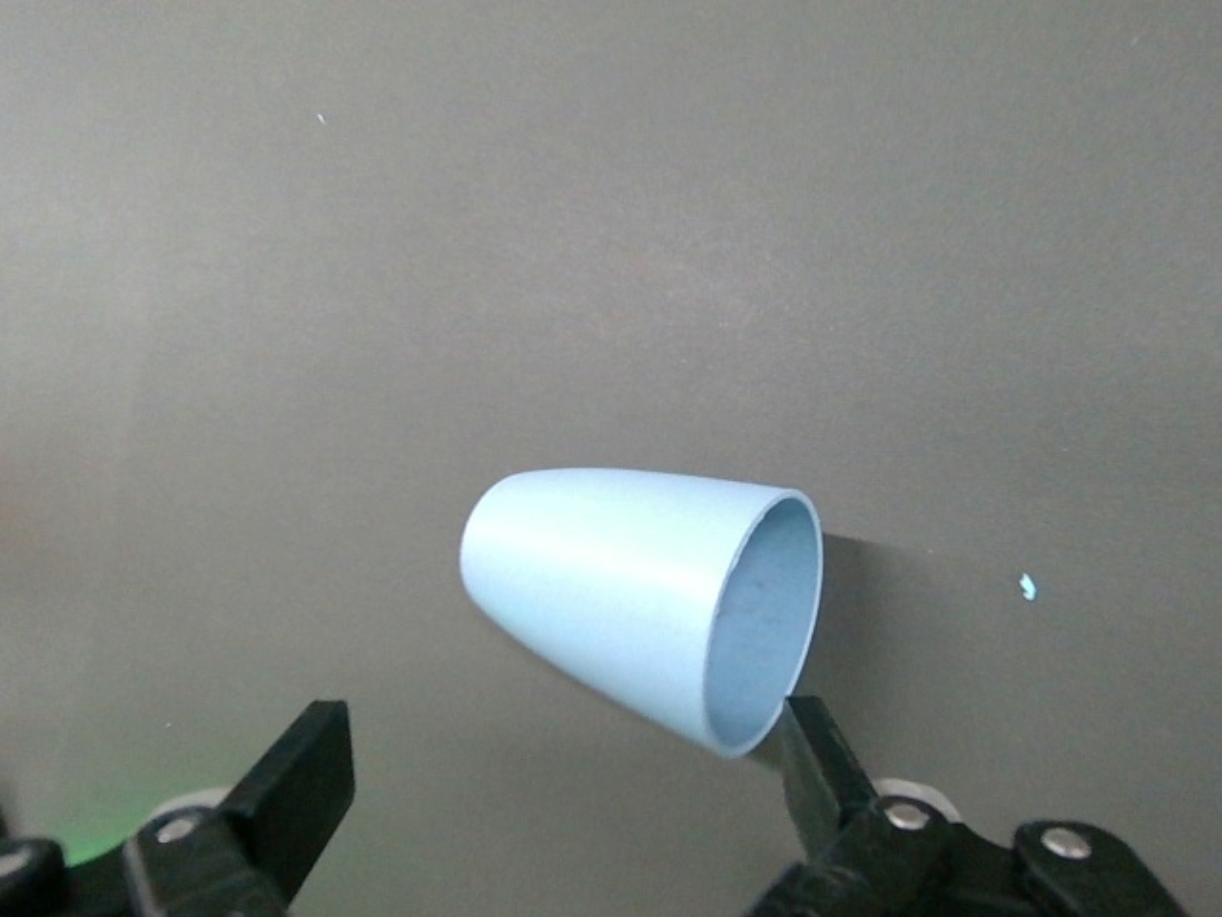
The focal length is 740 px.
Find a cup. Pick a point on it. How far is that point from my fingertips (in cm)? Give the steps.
Where the fingertips would meet: pixel (570, 746), depth ≈ 16.4 cm
Cup: pixel (663, 587), depth ≈ 19.6 cm
Ahead = object depth - fingertip depth = 19.6 - 16.4 = 3.2 cm
Right of the fingertips ≈ 2.3 cm
Down from the fingertips ≈ -3.0 cm
Total distance = √(ahead² + right² + down²) = √(3.2² + 2.3² + (-3.0)²) = 5.0 cm
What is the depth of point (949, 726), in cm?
22.1
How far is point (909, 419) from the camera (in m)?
0.24
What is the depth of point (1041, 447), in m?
0.22
